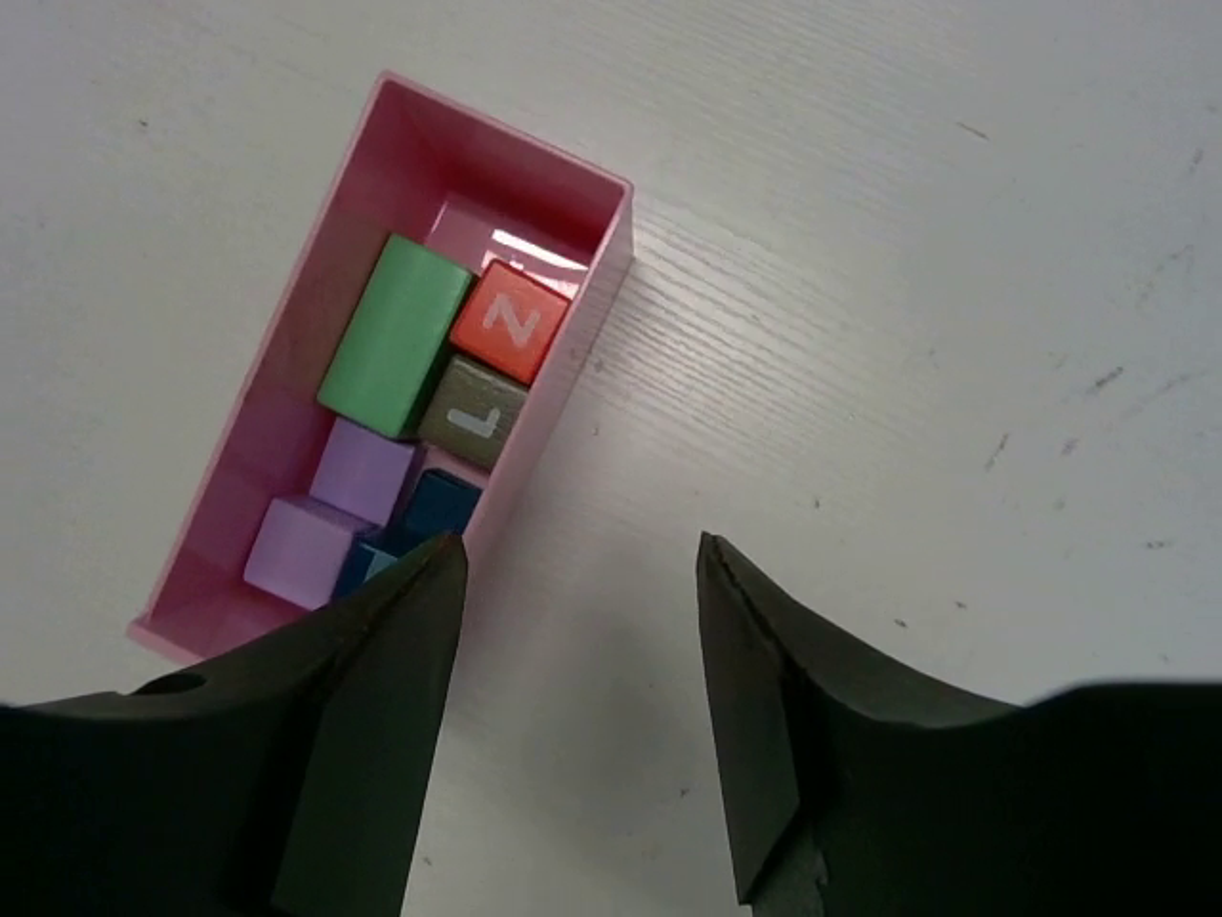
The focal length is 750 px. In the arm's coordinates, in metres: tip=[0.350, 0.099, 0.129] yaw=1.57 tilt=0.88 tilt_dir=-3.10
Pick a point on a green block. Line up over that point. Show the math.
Green block: at (384, 371)
Spot straight below the gripper: (610, 513)
Error right in the picture ≈ -0.069 m
Error up in the picture ≈ 0.046 m
Picture right, in the arm's axes = (cos(yaw), sin(yaw)) = (cos(1.57), sin(1.57)) = (0.001, 1.000)
Picture up, in the arm's axes = (-sin(yaw), cos(yaw)) = (-1.000, 0.001)
Move = error right × picture right + error up × picture up = -0.069 × (0.001, 1.000) + 0.046 × (-1.000, 0.001) = (-0.046, -0.069) m
Target = tip + move = (0.350, 0.099) + (-0.046, -0.069) = (0.304, 0.030) m
Distance to move = √((-0.046)² + (-0.069)²) = 0.083 m
Already lined up (within 0.02 m)? 0.083 ≥ 0.02, so no
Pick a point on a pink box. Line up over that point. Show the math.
Pink box: at (434, 172)
Spot straight below the gripper: (610, 513)
Error right in the picture ≈ -0.058 m
Error up in the picture ≈ 0.112 m
Picture right, in the arm's axes = (cos(yaw), sin(yaw)) = (cos(1.57), sin(1.57)) = (0.001, 1.000)
Picture up, in the arm's axes = (-sin(yaw), cos(yaw)) = (-1.000, 0.001)
Move = error right × picture right + error up × picture up = -0.058 × (0.001, 1.000) + 0.112 × (-1.000, 0.001) = (-0.112, -0.058) m
Target = tip + move = (0.350, 0.099) + (-0.112, -0.058) = (0.238, 0.041) m
Distance to move = √((-0.112)² + (-0.058)²) = 0.126 m
Already lined up (within 0.02 m)? 0.126 ≥ 0.02, so no
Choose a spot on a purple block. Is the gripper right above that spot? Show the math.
Purple block: at (302, 543)
Spot straight below the gripper: (610, 513)
Error right in the picture ≈ -0.096 m
Error up in the picture ≈ -0.009 m
Picture right, in the arm's axes = (cos(yaw), sin(yaw)) = (cos(1.57), sin(1.57)) = (0.001, 1.000)
Picture up, in the arm's axes = (-sin(yaw), cos(yaw)) = (-1.000, 0.001)
Move = error right × picture right + error up × picture up = -0.096 × (0.001, 1.000) + (-0.009) × (-1.000, 0.001) = (0.009, -0.096) m
Target = tip + move = (0.350, 0.099) + (0.009, -0.096) = (0.359, 0.003) m
Distance to move = √(0.009² + (-0.096)²) = 0.096 m
Lined up (within 0.02 m)? 0.096 ≥ 0.02, so no
